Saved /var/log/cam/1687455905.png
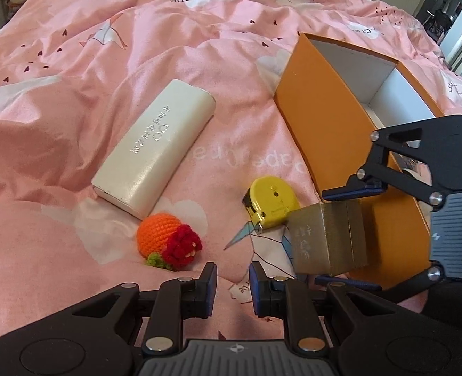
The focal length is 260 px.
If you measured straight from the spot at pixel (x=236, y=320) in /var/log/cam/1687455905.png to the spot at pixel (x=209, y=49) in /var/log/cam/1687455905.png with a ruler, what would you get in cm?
Roughly 34 cm.
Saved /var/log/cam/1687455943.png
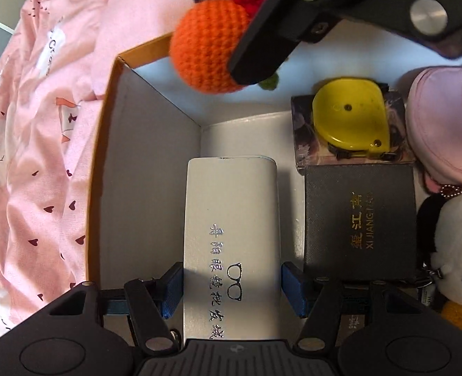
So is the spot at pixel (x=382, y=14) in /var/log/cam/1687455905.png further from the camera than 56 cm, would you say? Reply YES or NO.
YES.
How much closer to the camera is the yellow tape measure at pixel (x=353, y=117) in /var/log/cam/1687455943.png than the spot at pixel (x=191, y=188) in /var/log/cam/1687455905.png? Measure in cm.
11 cm.
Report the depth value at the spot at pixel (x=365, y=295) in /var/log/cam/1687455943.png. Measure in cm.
Roughly 8 cm.
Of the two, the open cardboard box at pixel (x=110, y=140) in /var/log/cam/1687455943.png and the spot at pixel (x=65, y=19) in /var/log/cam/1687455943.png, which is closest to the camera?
The open cardboard box at pixel (x=110, y=140) in /var/log/cam/1687455943.png.
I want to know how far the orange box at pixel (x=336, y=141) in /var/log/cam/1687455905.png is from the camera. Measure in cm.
Roughly 25 cm.
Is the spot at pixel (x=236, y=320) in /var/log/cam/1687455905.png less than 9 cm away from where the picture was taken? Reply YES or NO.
NO.
